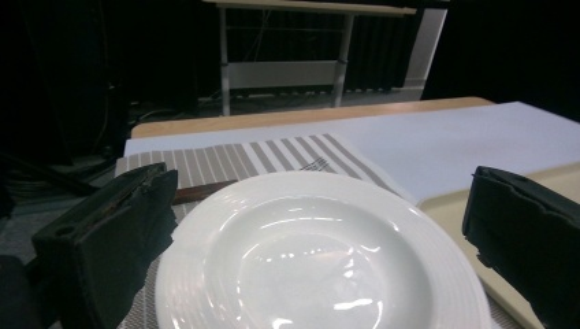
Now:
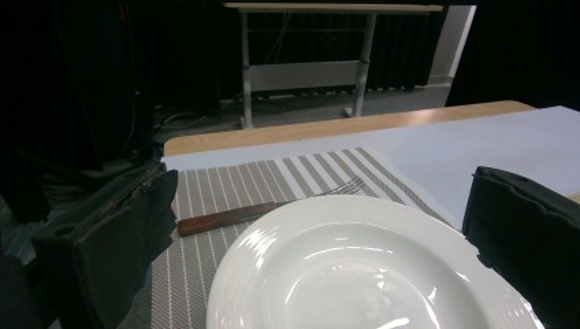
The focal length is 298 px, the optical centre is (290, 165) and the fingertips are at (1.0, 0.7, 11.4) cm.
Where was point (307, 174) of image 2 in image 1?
[272, 156]
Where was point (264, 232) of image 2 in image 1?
[221, 203]
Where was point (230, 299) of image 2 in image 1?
[182, 264]
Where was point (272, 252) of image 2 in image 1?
[228, 222]
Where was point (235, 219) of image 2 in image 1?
[197, 195]
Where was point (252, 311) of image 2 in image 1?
[205, 275]
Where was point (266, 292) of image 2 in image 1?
[220, 258]
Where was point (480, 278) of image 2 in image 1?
[431, 251]
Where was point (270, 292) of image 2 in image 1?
[224, 258]
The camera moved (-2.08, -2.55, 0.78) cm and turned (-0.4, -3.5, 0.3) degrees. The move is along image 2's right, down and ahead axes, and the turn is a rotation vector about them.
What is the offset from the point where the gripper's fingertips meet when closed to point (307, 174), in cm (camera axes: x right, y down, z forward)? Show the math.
In image 1: (272, 156)
Lens distortion: small
Without the rotation = (272, 156) rotated by (0.4, 3.5, -0.3) degrees = (290, 154)
Parallax in y = 154 - 174 = -20 px
Pixels from centre = 154 - 165 = -11 px
Depth = (focal length * move down - pixels from centre * move ahead) / parallax = (298 * (-2.55) - (-11) * 0.78) / (-20) = (-759.9 - (-8.58)) / (-20) = -751.32 / (-20) = 37.6 cm
Right of the camera = (x - centre x) * depth / focal length = (307 - 290) * 37.6 / 298 = 2.1 cm
Down from the camera = (y - centre y) * depth / focal length = (174 - 165) * 37.6 / 298 = 1.1 cm
Offset = (right, down, depth) - fingertips = (2.1, 1.1, 37.6) - (1.0, 0.7, 11.4) = (1.1, 0.4, 26.2) cm
Between the fingers? no
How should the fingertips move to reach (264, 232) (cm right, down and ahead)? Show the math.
In image 1: (221, 203)
Lens distortion: small
Without the rotation = (221, 203) rotated by (0.4, 3.5, -0.3) degrees = (240, 201)
Parallax in y = 201 - 232 = -31 px
Pixels from centre = 201 - 165 = 36 px
Depth = (focal length * move down - pixels from centre * move ahead) / parallax = (298 * (-2.55) - 36 * 0.78) / (-31) = (-759.9 - 28.08) / (-31) = -787.98 / (-31) = 25.4 cm
Right of the camera = (x - centre x) * depth / focal length = (264 - 290) * 25.4 / 298 = -2.2 cm
Down from the camera = (y - centre y) * depth / focal length = (232 - 165) * 25.4 / 298 = 5.7 cm
Offset = (right, down, depth) - fingertips = (-2.2, 5.7, 25.4) - (1.0, 0.7, 11.4) = (-3.2, 5.0, 14.0) cm
Between the fingers? no
